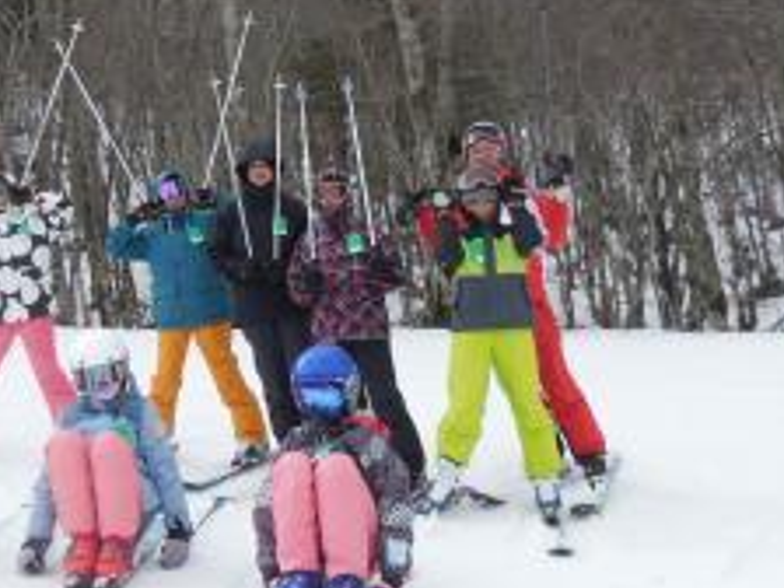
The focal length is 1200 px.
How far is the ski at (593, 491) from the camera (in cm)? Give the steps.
Opposite edges: (602, 456), (580, 518)
Actual size ~ 31.4 cm
Size in the image = sqrt((602 - 580)**2 + (518 - 456)**2) = 66 px
Depth = focal length * actual size / size in the image = 1200 * 31.4 / 66 = 570.9 cm
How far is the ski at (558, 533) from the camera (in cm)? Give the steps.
Opposite edges: (557, 513), (560, 558)
Actual size ~ 19.9 cm
Size in the image = sqrt((560 - 557)**2 + (558 - 513)**2) = 45 px
Depth = focal length * actual size / size in the image = 1200 * 19.9 / 45 = 530.7 cm
